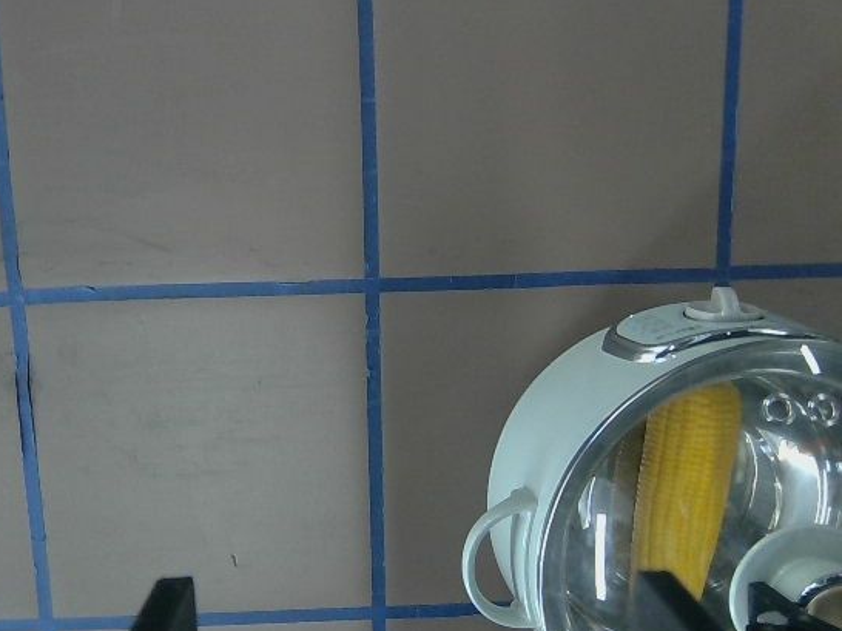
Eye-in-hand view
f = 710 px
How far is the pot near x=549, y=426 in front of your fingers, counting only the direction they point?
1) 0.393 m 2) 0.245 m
2)
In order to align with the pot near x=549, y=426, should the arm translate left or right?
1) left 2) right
2)
